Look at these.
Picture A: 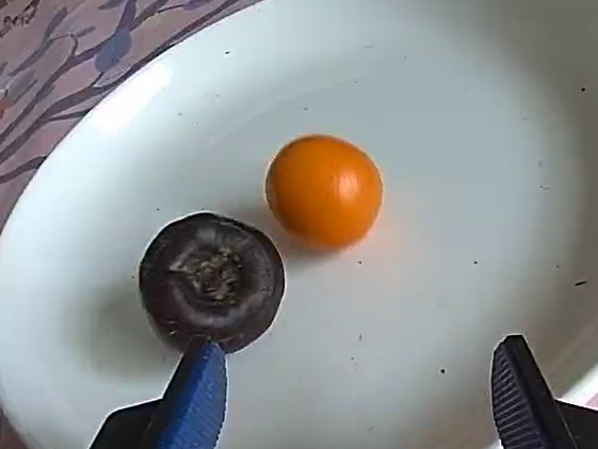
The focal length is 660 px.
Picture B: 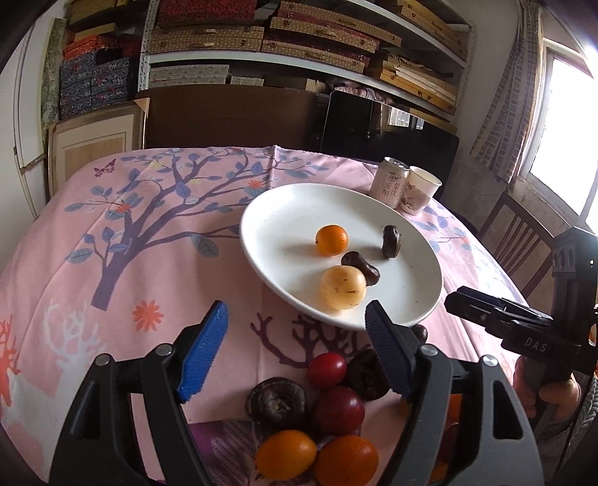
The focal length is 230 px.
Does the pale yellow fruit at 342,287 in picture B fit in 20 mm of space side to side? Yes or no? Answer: no
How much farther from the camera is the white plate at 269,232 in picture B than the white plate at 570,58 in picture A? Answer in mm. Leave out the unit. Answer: 40
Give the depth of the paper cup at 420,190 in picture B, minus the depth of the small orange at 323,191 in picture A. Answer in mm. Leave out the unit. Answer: 186
